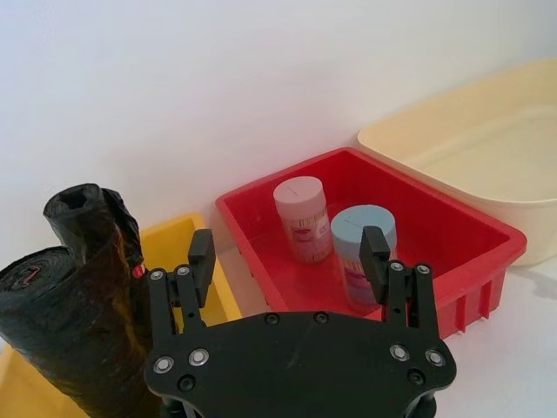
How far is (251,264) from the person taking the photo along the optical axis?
28.8 centimetres

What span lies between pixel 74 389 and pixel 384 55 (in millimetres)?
455

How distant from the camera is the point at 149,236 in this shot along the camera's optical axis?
0.37 metres

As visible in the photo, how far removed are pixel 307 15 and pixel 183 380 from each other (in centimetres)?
38.9

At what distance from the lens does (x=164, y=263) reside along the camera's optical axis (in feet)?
1.28

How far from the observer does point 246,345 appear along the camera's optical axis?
0.10 m

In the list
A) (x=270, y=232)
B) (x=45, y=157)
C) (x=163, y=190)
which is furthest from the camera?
(x=270, y=232)

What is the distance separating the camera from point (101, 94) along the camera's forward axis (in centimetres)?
32.7

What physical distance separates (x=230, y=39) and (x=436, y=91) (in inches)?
11.94

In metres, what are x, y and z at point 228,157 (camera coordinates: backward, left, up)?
(-0.400, 0.059, 0.065)

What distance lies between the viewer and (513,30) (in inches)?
19.56

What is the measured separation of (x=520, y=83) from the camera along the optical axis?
51.6cm

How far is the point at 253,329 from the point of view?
10.8 cm

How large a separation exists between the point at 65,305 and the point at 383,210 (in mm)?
228

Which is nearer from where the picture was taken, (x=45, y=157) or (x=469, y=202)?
(x=469, y=202)

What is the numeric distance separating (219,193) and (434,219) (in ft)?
0.78

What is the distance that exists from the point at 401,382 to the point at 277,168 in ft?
1.17

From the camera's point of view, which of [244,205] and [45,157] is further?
[244,205]

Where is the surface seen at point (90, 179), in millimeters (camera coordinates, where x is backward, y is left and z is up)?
(-352, 195, 34)

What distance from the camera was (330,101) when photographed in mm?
425

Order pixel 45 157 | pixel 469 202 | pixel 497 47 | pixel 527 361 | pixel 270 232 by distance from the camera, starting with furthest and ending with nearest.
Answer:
pixel 497 47 > pixel 270 232 > pixel 45 157 > pixel 469 202 > pixel 527 361

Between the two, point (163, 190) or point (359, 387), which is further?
point (163, 190)

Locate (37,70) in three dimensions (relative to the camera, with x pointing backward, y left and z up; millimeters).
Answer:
(-301, 214, 127)
